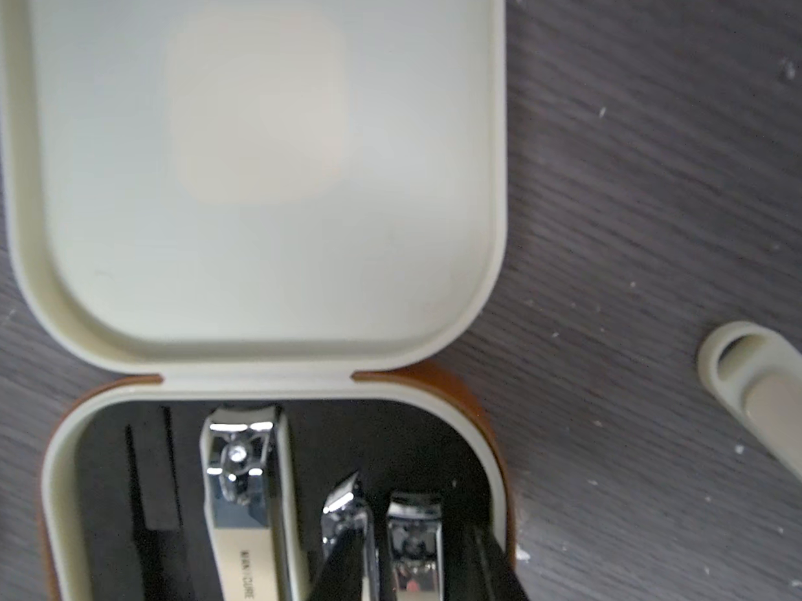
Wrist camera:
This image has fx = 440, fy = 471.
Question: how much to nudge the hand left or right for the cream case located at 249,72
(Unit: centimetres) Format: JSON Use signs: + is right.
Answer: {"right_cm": -4.1}

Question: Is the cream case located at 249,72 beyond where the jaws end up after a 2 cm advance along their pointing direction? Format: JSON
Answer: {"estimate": true}

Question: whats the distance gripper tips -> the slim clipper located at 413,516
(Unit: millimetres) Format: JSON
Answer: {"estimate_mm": 9}

